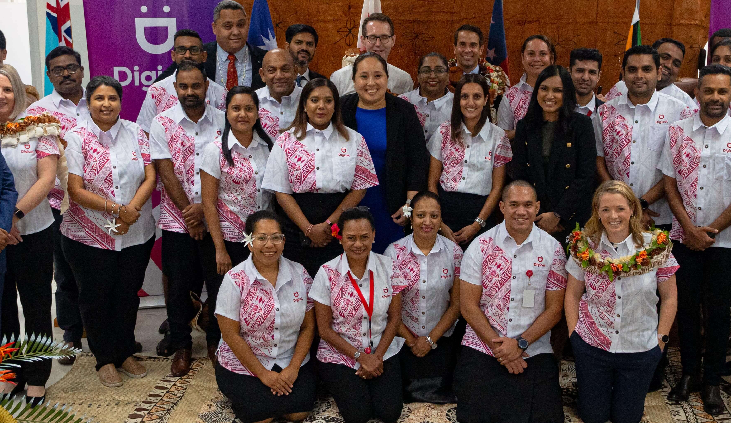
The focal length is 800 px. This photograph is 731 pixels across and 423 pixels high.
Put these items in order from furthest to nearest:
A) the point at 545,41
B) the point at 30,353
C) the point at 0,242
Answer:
the point at 545,41, the point at 0,242, the point at 30,353

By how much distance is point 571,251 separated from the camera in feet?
13.0

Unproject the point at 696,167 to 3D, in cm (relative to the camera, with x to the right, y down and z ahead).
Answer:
(171, -23, 405)

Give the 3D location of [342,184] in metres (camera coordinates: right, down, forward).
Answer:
(-0.12, -0.14, 4.29)

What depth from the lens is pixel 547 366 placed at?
4039mm

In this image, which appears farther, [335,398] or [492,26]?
[492,26]

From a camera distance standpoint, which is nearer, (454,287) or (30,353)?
(30,353)

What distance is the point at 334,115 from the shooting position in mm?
4284

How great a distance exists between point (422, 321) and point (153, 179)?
169cm

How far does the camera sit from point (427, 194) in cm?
412

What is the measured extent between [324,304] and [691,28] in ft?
11.1

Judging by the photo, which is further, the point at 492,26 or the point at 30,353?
the point at 492,26

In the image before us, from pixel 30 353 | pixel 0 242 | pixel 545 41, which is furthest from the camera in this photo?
pixel 545 41

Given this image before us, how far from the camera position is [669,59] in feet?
15.9

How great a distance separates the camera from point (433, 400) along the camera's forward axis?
4.20 m

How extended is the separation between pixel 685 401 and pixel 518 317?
107 centimetres

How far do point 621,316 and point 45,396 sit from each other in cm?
304

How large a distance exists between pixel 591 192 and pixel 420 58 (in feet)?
4.95

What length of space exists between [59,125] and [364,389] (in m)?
2.09

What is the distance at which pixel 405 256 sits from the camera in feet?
13.8

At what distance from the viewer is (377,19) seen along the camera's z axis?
189 inches

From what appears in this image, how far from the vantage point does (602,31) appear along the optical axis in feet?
18.5

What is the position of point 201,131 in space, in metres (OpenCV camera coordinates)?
(-0.93, -0.46, 4.63)
